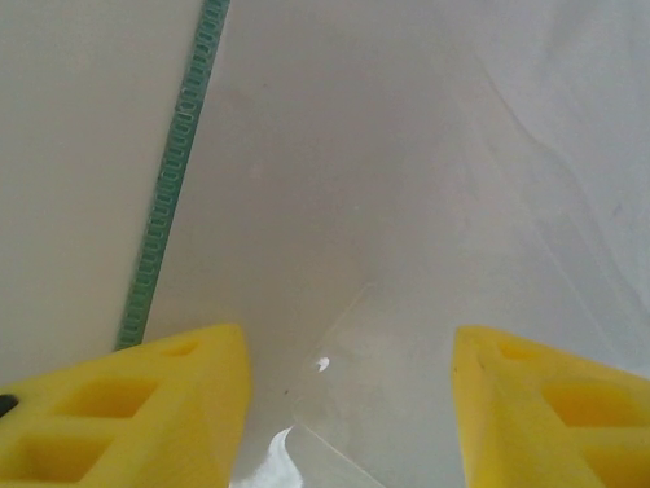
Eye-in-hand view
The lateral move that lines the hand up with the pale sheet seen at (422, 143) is 1.5 centimetres right.
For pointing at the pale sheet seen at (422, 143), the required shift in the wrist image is up.
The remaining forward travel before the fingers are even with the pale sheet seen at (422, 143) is 3.1 centimetres.
